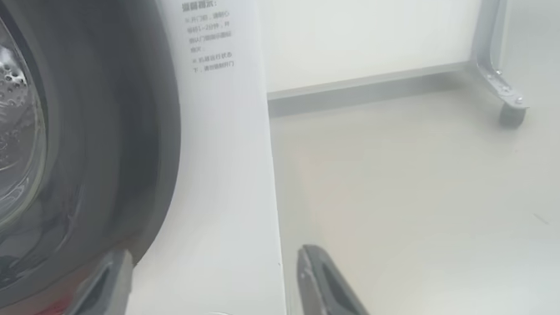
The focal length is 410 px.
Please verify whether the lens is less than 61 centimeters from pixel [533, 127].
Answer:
No.
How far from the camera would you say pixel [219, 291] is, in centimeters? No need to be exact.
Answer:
44 centimeters.
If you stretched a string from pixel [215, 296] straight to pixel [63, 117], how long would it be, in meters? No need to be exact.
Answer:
0.26 meters.
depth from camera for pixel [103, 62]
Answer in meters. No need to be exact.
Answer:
0.24 meters.
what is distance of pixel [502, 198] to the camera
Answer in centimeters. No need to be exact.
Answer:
78 centimeters.
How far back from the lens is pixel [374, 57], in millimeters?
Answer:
1012 millimeters.
